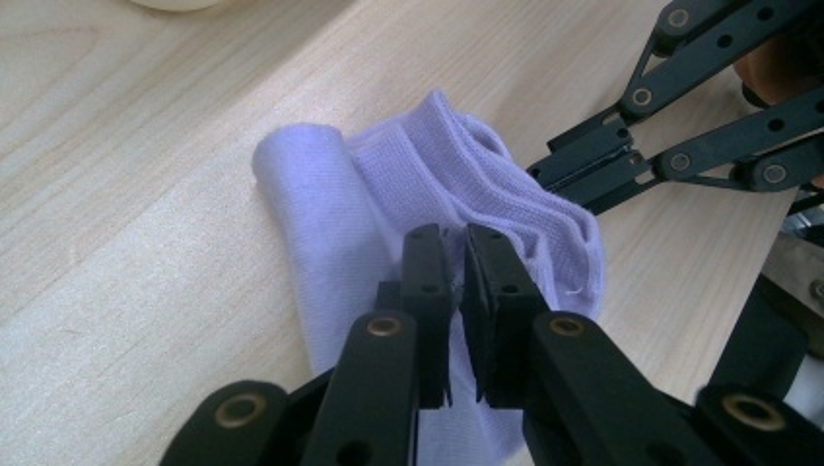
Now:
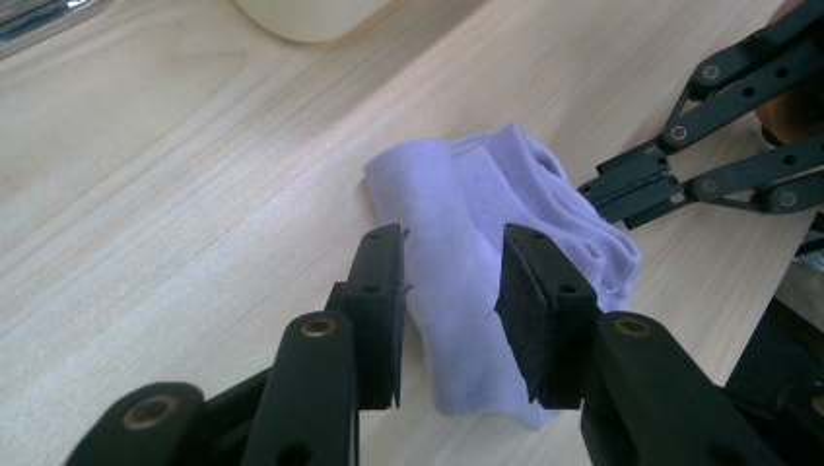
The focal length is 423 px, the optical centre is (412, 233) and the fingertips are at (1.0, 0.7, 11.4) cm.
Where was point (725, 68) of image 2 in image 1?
[696, 12]
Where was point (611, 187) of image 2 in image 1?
[564, 167]
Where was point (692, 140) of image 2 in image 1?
[659, 106]
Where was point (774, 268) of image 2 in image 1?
[757, 247]
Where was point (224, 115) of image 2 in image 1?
[71, 110]
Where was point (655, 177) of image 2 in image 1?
[615, 153]
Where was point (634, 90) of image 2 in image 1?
[595, 50]
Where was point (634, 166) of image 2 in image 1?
[590, 140]
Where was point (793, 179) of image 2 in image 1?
[781, 148]
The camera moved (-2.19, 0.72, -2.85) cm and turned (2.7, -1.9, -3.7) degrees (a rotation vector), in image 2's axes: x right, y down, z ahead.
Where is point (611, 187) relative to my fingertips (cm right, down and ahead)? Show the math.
In image 1: (564, 167)
Lens distortion: small
Without the rotation = (564, 167) rotated by (-2.7, 1.9, 3.7) degrees = (582, 197)
Disparity in x = 582 - 611 = -29 px
Pixels from centre = 582 - 412 = 170 px
Depth = (focal length * move right - pixels from centre * move ahead) / disparity = (423 * (-2.19) - 170 * (-2.85)) / (-29) = (-926.37 - (-484.5)) / (-29) = -441.87 / (-29) = 15.2 cm
Right of the camera = (x - centre x) * depth / focal length = (611 - 412) * 15.2 / 423 = 7.2 cm
Down from the camera = (y - centre y) * depth / focal length = (187 - 233) * 15.2 / 423 = -1.7 cm
From the fingertips = (right, down, depth) - fingertips = (7.2, -1.7, 15.2) - (1.0, 0.7, 11.4) = (6.2, -2.4, 3.8) cm
Between the fingers? no
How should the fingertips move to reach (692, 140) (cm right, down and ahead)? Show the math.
In image 1: (659, 106)
Lens distortion: small
Without the rotation = (659, 106) rotated by (-2.7, 1.9, 3.7) degrees = (682, 142)
Disparity in x = 682 - 692 = -10 px
Pixels from centre = 682 - 412 = 270 px
Depth = (focal length * move right - pixels from centre * move ahead) / disparity = (423 * (-2.19) - 270 * (-2.85)) / (-10) = (-926.37 - (-769.5)) / (-10) = -156.87 / (-10) = 15.7 cm
Right of the camera ~ 10.6 cm
Down from the camera ~ -3.5 cm
From the fingertips = (right, down, depth) - fingertips = (10.6, -3.5, 15.7) - (1.0, 0.7, 11.4) = (9.6, -4.2, 4.3) cm
Between the fingers? no
